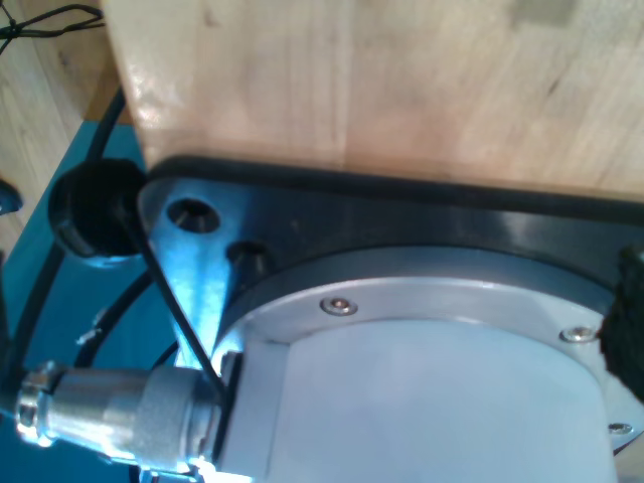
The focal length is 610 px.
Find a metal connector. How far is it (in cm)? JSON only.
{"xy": [120, 414], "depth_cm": 14.7}
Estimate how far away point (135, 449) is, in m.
0.15
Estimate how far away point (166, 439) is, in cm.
14.5
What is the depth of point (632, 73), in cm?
10.5
